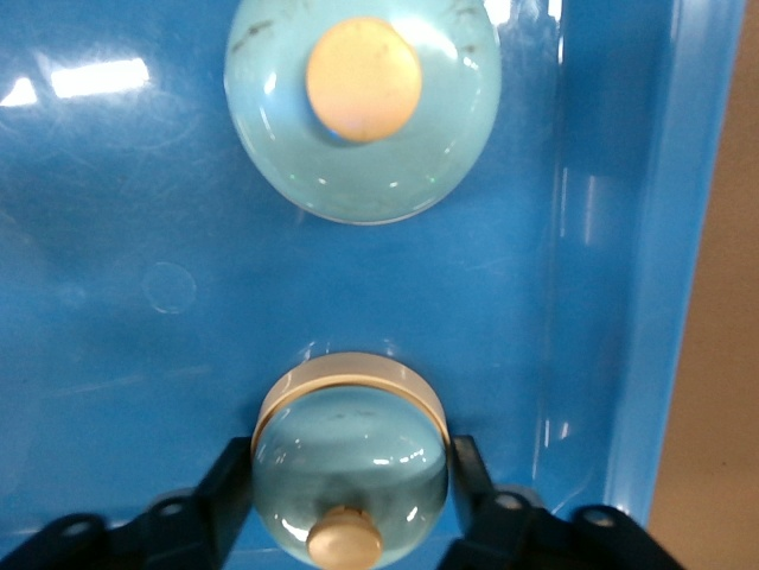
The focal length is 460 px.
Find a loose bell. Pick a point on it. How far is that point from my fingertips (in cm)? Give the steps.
Where the fingertips would meet: at (352, 454), depth ≈ 16.4 cm
Loose bell: at (362, 113), depth ≈ 7.9 cm
Ahead = object depth − fingertip depth = 7.9 − 16.4 = -8.5 cm
Right of the fingertips ≈ 0.7 cm
Down from the fingertips ≈ -9.0 cm
Distance = √(ahead² + right² + down²) = √((-8.5)² + 0.7² + (-9.0)²) = 12.4 cm
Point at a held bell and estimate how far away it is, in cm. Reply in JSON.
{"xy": [351, 434], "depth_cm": 12.2}
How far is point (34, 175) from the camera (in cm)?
12.3
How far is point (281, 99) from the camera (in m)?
0.083
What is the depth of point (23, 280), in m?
0.133
